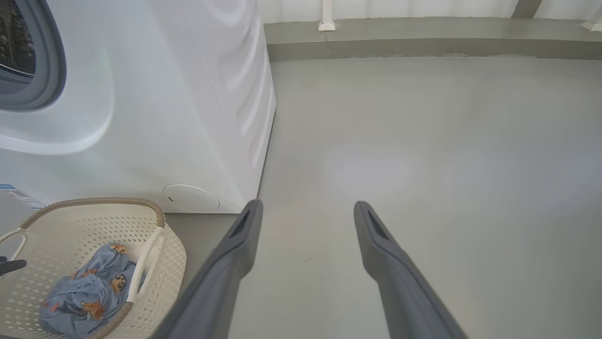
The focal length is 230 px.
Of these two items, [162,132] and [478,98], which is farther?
[478,98]

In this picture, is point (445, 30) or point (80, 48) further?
point (445, 30)

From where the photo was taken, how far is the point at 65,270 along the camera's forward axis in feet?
1.396

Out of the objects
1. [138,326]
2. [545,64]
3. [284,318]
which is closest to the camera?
[138,326]

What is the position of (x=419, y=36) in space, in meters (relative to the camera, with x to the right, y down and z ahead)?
(0.457, -0.500, 0.864)

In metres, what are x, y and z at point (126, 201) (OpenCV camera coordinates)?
(-0.302, 0.057, 0.406)

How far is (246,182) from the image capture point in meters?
0.453

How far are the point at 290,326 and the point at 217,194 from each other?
253 mm

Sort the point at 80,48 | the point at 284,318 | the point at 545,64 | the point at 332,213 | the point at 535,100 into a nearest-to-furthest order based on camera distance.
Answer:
1. the point at 80,48
2. the point at 284,318
3. the point at 332,213
4. the point at 535,100
5. the point at 545,64

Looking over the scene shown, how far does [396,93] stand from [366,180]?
0.383 metres

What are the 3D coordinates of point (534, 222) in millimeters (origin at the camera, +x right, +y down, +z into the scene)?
(461, 105, 433)

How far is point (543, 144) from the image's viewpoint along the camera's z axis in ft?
1.823

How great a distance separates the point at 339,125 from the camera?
0.676 m

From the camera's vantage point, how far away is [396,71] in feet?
2.781

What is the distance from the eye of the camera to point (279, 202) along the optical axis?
522 millimetres

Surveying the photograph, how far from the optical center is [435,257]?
1.361 ft

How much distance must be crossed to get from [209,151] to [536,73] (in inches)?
42.82

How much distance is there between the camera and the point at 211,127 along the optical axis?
0.313 m

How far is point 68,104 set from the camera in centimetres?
30.9

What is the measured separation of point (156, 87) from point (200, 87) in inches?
1.86

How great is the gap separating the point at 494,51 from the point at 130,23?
3.769 ft

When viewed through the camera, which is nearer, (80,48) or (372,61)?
(80,48)

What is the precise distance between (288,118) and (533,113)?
70.6 centimetres
